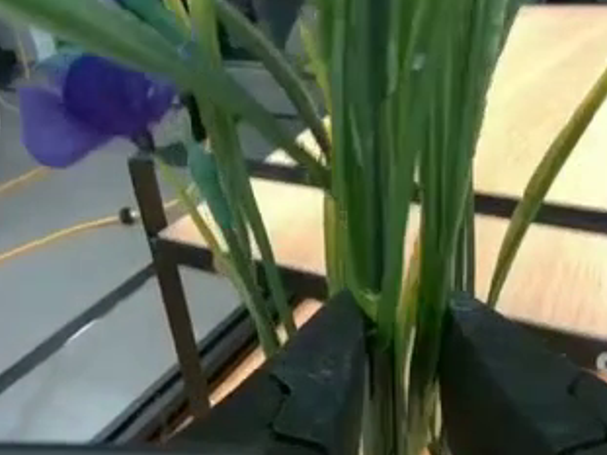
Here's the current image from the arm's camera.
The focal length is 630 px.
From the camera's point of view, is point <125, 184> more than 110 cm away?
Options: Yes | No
Yes
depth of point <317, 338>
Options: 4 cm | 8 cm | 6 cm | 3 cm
8 cm
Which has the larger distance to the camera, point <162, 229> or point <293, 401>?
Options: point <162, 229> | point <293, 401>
point <162, 229>
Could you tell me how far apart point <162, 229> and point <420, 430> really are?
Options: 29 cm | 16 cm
16 cm
